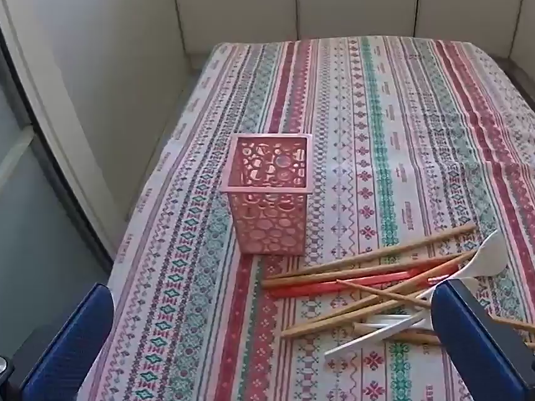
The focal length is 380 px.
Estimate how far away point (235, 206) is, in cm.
33.9
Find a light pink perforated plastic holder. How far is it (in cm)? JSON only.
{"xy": [269, 196], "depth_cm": 32.8}
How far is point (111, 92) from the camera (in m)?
0.798
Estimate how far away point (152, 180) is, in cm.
47.8
